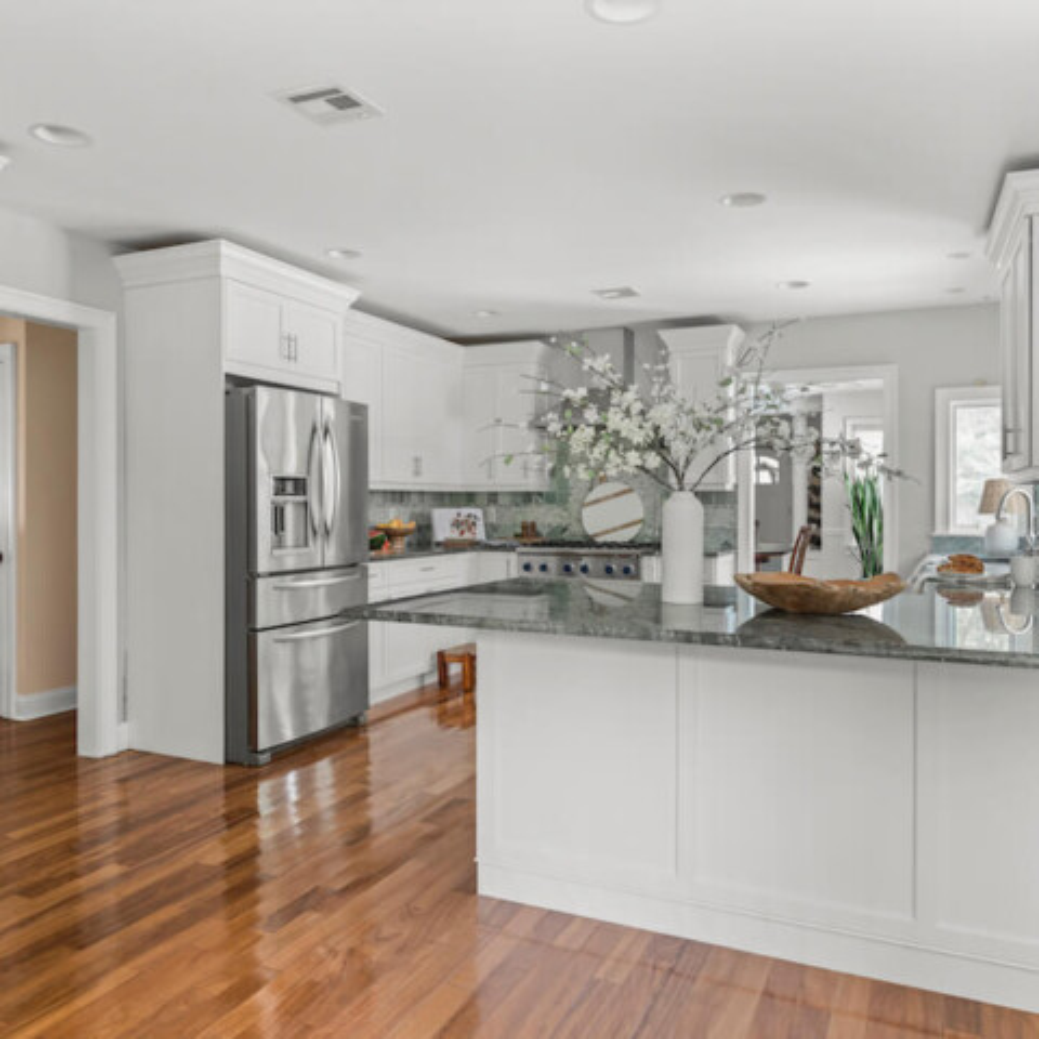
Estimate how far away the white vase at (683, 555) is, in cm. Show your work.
Edge pixels: (683, 491), (682, 605)
Real span ≈ 34.3 cm
Span in the image = √((683 − 682)² + (605 − 491)²) = 114 px
Focal length ≈ 950 px
Distance = focal length × real span ÷ span in the image = 950 × 34.3 ÷ 114 = 285.8 cm
